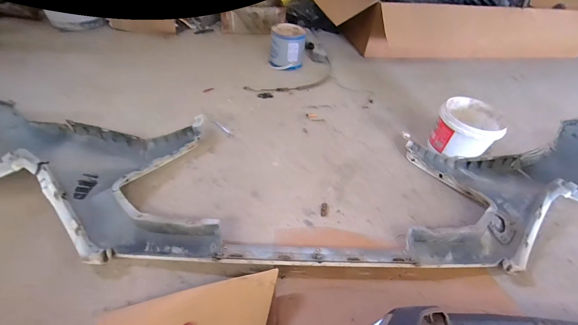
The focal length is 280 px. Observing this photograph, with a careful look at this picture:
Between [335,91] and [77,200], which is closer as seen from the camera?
[77,200]

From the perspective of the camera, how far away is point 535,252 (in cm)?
67.6

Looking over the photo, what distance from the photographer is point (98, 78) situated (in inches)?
44.90

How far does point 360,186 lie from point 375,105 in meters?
0.49

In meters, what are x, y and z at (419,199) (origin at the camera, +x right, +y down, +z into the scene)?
(0.376, 0.106, 0.793)

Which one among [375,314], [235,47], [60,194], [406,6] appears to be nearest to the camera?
[375,314]

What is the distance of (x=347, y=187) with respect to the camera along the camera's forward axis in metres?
0.80

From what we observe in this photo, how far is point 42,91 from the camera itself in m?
0.99

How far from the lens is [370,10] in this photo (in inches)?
52.38

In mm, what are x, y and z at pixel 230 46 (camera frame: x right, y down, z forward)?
(-305, -609, 1440)

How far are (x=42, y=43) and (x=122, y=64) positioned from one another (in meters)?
0.44

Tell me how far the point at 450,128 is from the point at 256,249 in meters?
0.68

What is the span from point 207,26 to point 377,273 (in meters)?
1.58

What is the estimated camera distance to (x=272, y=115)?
100.6 centimetres

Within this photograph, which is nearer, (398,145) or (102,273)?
(102,273)

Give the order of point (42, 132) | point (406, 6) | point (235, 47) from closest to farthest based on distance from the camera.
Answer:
point (42, 132)
point (406, 6)
point (235, 47)

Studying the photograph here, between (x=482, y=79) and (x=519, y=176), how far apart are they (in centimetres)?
76.3

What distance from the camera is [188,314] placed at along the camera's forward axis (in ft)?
1.60

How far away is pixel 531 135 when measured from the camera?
144.7cm

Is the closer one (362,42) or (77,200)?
(77,200)

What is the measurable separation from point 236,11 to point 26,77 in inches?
38.26

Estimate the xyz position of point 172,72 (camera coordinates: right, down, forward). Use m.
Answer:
(-0.512, -0.397, 1.210)

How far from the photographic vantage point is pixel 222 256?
0.58 meters
